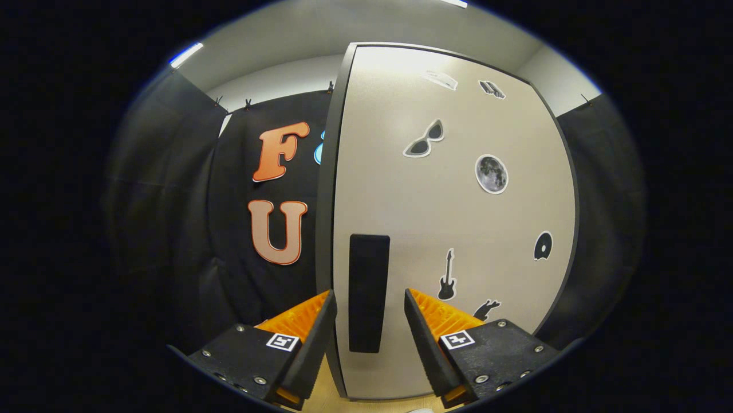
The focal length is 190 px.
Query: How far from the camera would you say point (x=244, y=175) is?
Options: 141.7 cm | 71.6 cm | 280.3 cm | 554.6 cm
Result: 71.6 cm
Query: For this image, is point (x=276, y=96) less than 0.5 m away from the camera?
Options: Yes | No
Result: No
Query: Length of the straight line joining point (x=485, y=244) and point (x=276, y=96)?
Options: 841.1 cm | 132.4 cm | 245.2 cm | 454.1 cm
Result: 132.4 cm
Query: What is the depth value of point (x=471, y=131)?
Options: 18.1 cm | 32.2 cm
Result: 18.1 cm
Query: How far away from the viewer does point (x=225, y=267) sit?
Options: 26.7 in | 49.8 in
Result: 26.7 in
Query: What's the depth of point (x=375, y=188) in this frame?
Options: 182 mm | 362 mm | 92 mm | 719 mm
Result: 182 mm
